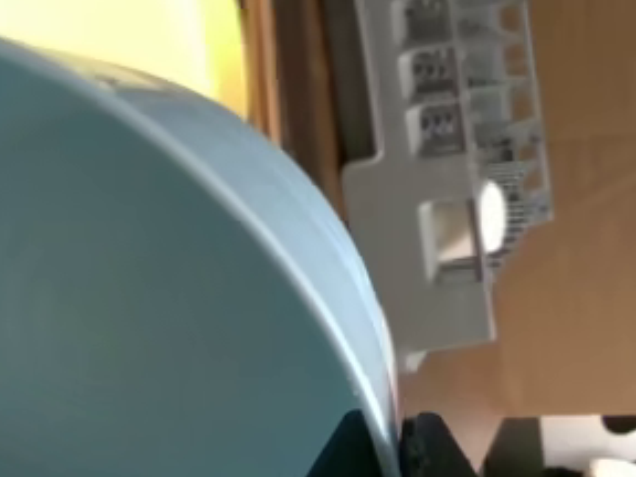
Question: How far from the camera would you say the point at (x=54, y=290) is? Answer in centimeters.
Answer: 14

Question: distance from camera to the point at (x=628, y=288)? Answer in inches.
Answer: 40

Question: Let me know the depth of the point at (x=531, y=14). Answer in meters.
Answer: 1.00

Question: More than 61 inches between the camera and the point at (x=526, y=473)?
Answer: yes

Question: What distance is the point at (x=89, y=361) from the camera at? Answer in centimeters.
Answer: 15

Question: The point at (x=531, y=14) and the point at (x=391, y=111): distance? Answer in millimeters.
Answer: 592

